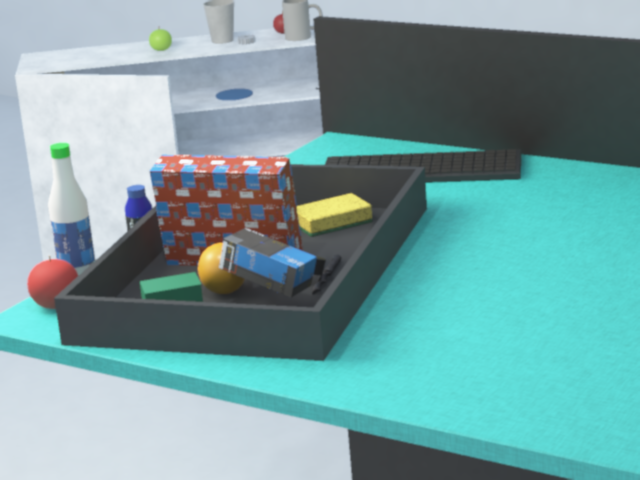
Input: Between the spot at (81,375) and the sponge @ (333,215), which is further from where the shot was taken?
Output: the spot at (81,375)
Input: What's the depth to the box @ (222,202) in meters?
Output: 2.58 m
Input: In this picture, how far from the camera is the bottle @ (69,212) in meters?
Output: 2.56 m
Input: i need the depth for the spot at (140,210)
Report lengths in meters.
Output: 2.70 m
